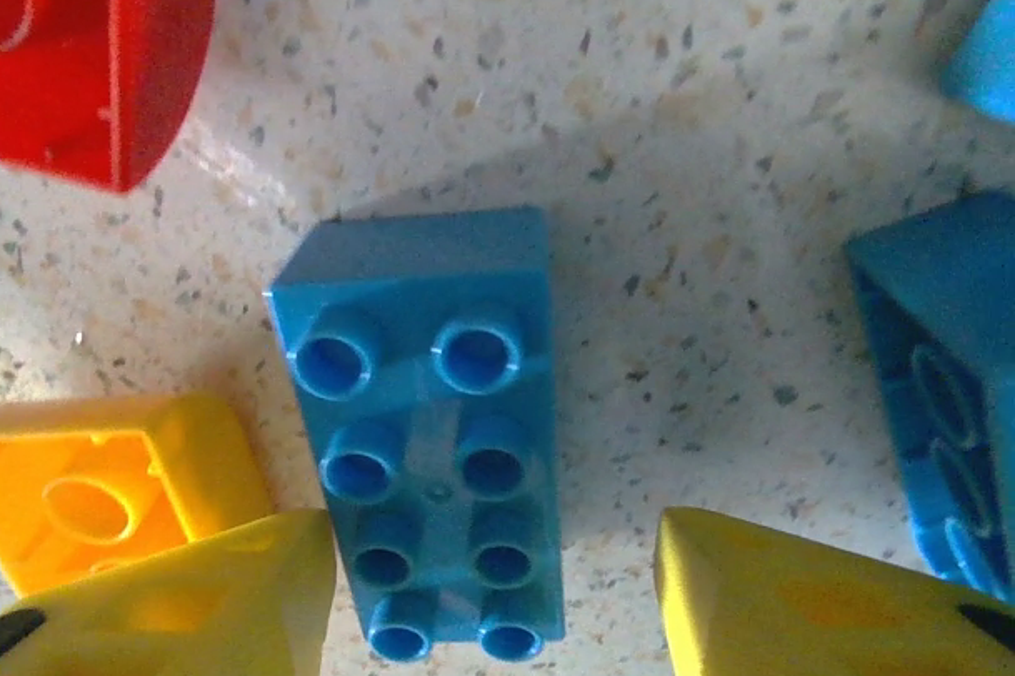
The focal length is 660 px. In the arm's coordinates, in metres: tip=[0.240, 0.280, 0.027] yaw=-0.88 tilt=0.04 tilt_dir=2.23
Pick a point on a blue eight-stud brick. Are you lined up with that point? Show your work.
Blue eight-stud brick: pixel (424, 433)
Spot straight below the gripper: (493, 540)
Error right in the picture ≈ -0.008 m
Error up in the picture ≈ 0.021 m
Picture right, in the arm's axes = (cos(yaw), sin(yaw)) = (cos(-0.88), sin(-0.88)) = (0.637, -0.771)
Picture up, in the arm's axes = (-sin(yaw), cos(yaw)) = (0.771, 0.637)
Move = error right * picture right + error up * picture up = -0.008 * (0.637, -0.771) + 0.021 * (0.771, 0.637) = (0.011, 0.020) m
Goal = tip + move = (0.240, 0.280) + (0.011, 0.020) = (0.251, 0.300) m
Distance to move = sqrt(0.011^2 + 0.020^2) = 0.023 m
Lined up (within 0.02 m)? 0.023 >= 0.02, so no
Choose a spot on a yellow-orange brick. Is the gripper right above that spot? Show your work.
Yellow-orange brick: pixel (99, 500)
Spot straight below the gripper: (493, 540)
Error right in the picture ≈ -0.055 m
Error up in the picture ≈ 0.007 m
Picture right, in the arm's axes = (cos(yaw), sin(yaw)) = (cos(-0.88), sin(-0.88)) = (0.637, -0.771)
Picture up, in the arm's axes = (-sin(yaw), cos(yaw)) = (0.771, 0.637)
Move = error right * picture right + error up * picture up = -0.055 * (0.637, -0.771) + 0.007 * (0.771, 0.637) = (-0.030, 0.047) m
Goal = tip + move = (0.240, 0.280) + (-0.030, 0.047) = (0.210, 0.327) m
Distance to move = sqrt((-0.030)^2 + 0.047^2) = 0.056 m
Lined up (within 0.02 m)? 0.056 >= 0.02, so no
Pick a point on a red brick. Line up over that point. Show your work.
Red brick: pixel (65, 25)
Spot straight below the gripper: (493, 540)
Error right in the picture ≈ -0.038 m
Error up in the picture ≈ 0.069 m
Picture right, in the arm's axes = (cos(yaw), sin(yaw)) = (cos(-0.88), sin(-0.88)) = (0.637, -0.771)
Picture up, in the arm's axes = (-sin(yaw), cos(yaw)) = (0.771, 0.637)
Move = error right * picture right + error up * picture up = -0.038 * (0.637, -0.771) + 0.069 * (0.771, 0.637) = (0.029, 0.073) m
Goal = tip + move = (0.240, 0.280) + (0.029, 0.073) = (0.269, 0.353) m
Distance to move = sqrt(0.029^2 + 0.073^2) = 0.079 m
Lined up already (within 0.02 m)? 0.079 >= 0.02, so no
